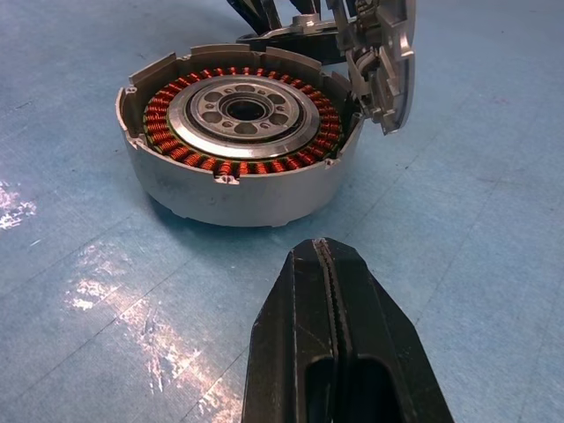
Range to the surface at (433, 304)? Its depth is about 122 millimeters.
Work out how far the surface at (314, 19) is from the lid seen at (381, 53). Straight line: 104 millimeters.
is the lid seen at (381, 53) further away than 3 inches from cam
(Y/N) Y
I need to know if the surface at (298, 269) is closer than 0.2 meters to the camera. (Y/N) Y
